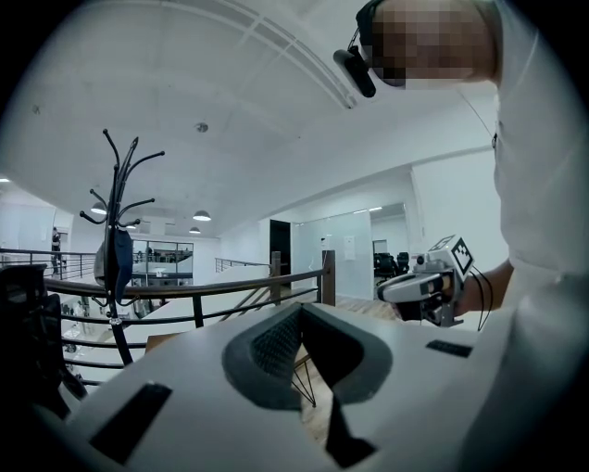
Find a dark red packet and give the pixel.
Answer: Not in view
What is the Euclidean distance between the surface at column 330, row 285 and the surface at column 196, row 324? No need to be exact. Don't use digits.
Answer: One hundred sixty-five centimetres
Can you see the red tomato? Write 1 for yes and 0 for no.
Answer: 0
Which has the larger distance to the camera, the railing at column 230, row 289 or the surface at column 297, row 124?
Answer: The surface at column 297, row 124
